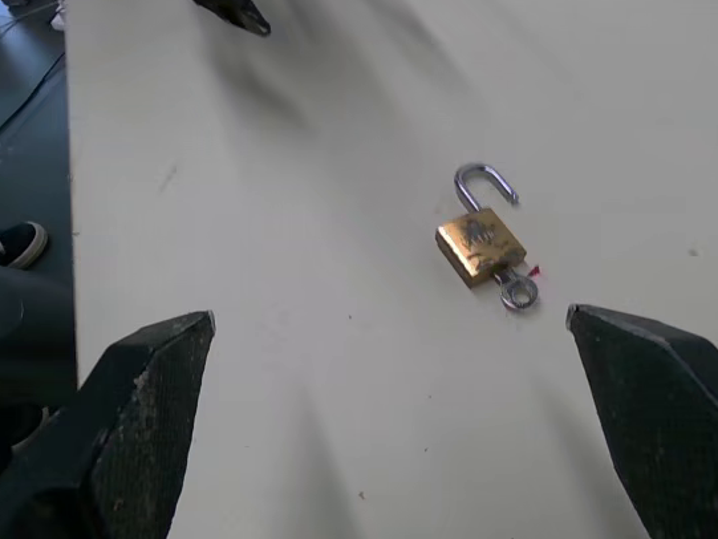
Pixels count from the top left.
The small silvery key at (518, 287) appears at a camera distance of 18 centimeters.
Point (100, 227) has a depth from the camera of 21 centimeters.
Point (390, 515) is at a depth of 15 centimeters.
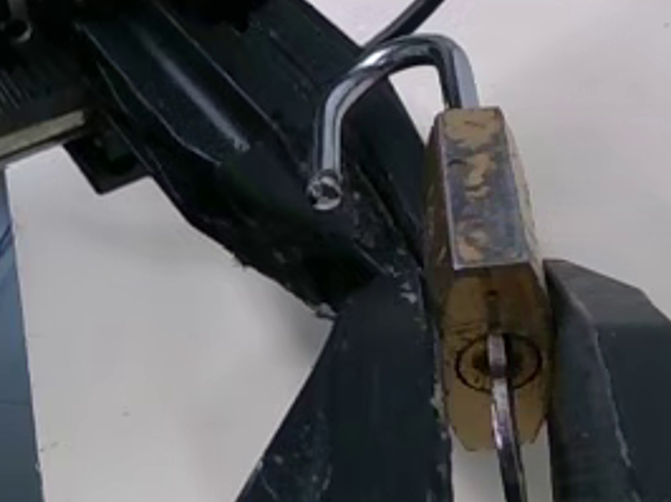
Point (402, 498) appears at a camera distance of 6 centimeters.
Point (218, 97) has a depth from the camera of 13 centimeters.
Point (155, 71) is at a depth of 14 centimeters.
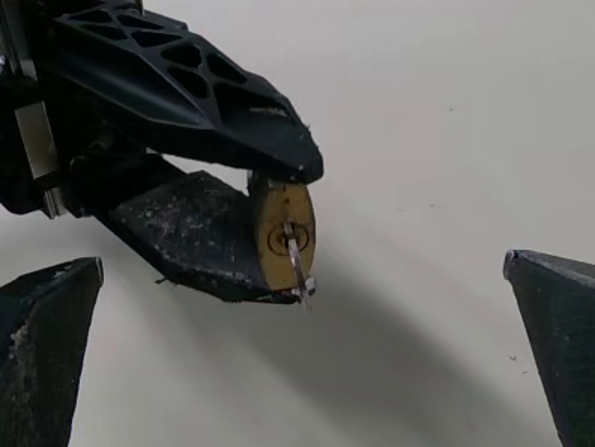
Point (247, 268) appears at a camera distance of 12 centimeters.
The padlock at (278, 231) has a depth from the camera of 12 centimeters.
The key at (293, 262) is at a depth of 12 centimeters.
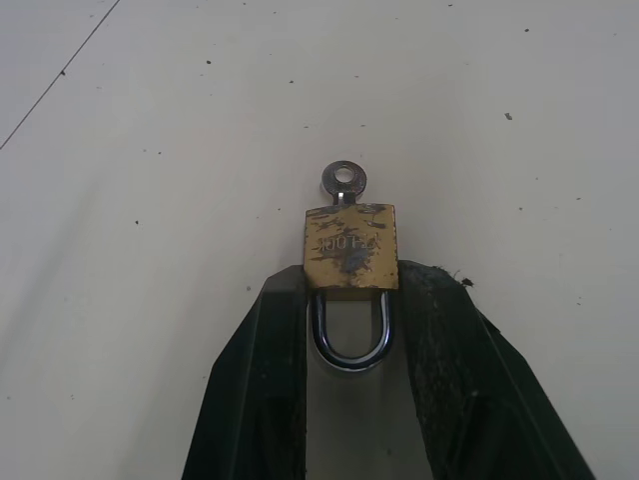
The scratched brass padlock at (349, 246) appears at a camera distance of 9 centimeters.
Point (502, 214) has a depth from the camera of 11 centimeters.
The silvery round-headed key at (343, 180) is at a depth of 11 centimeters.
